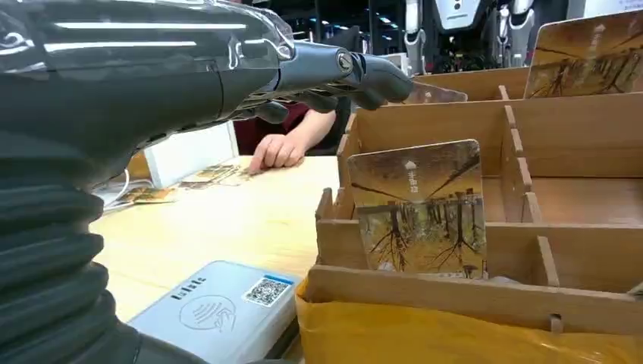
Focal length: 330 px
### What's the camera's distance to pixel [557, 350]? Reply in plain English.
The distance from the camera to pixel [557, 350] is 111 mm.

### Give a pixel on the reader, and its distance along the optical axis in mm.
[216, 311], 182 mm

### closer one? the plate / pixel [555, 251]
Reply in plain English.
I can't spot any plate.

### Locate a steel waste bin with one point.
I don't see any steel waste bin in this image.

